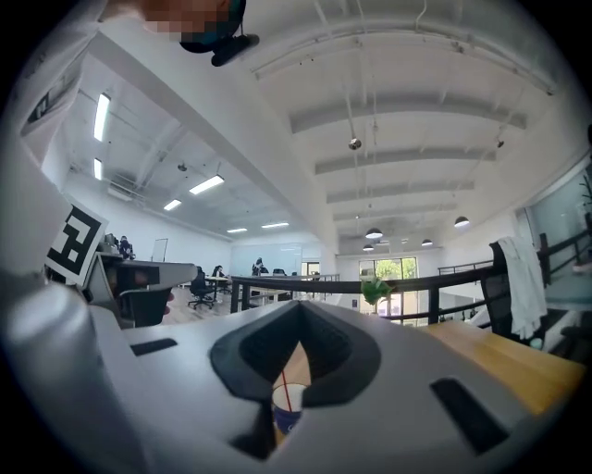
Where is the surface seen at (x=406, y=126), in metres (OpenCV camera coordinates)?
(2.047, -2.062, 1.855)

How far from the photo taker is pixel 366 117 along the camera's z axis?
5.710ft

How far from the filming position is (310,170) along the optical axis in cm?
321.6

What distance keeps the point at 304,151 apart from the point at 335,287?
2967mm

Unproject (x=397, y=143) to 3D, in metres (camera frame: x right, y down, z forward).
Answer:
(2.121, -1.958, 2.332)

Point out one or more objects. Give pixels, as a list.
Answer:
- cup (288,410)

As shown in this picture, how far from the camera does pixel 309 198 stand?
3054mm

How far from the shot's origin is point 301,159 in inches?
105.58

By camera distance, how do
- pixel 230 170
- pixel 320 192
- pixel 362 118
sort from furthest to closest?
pixel 320 192 → pixel 230 170 → pixel 362 118

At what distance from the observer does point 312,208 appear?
3182mm

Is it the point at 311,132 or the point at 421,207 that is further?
the point at 421,207

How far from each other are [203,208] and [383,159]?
6.948m

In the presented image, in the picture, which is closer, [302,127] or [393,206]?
[302,127]

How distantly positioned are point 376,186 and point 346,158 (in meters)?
1.588

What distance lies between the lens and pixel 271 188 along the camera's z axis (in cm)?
173.9

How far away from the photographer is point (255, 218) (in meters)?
6.271

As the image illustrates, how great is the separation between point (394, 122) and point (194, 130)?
306.4cm

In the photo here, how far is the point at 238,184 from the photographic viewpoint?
13.142 feet
